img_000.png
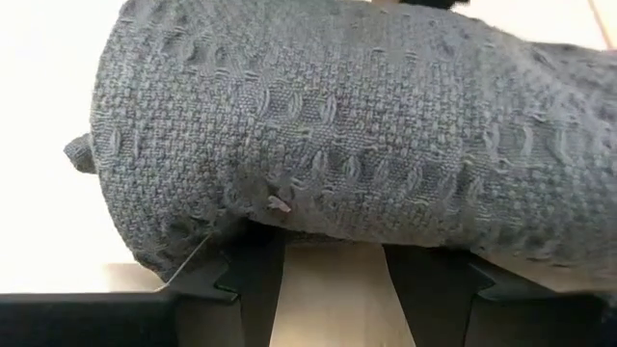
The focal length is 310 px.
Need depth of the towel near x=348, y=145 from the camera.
~6.9 centimeters.

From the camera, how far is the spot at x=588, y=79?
~8.0 centimeters.

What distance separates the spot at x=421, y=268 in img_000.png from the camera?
~7.8 centimeters.

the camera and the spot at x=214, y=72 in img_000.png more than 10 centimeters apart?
No.

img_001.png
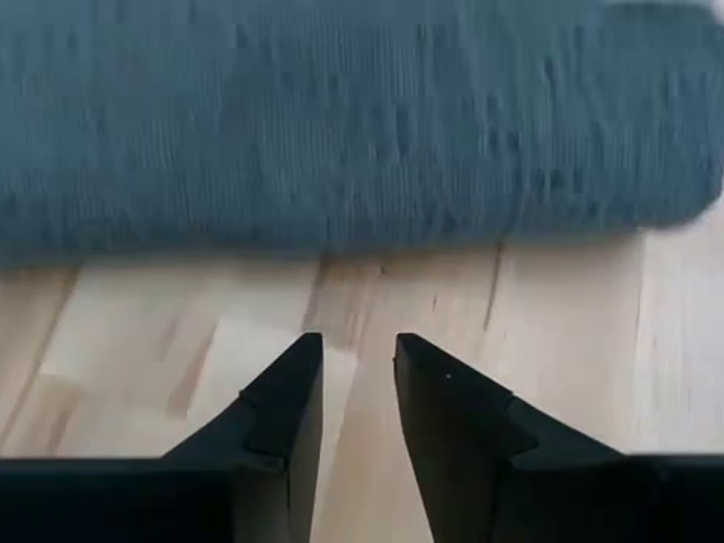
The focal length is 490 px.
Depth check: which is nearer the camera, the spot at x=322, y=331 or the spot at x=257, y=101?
The spot at x=257, y=101.

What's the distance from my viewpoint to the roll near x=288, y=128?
~12.0 centimeters.

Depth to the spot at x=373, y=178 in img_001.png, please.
~12.9 centimeters.

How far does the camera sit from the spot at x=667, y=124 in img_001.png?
~14.4 centimeters.

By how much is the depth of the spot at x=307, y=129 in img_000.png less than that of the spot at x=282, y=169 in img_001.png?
5.4 centimeters.

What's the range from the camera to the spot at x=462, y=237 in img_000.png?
~7.3 centimeters.

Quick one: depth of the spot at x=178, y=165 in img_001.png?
~11.7 centimeters.

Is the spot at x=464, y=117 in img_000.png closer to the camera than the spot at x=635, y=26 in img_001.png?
Yes.

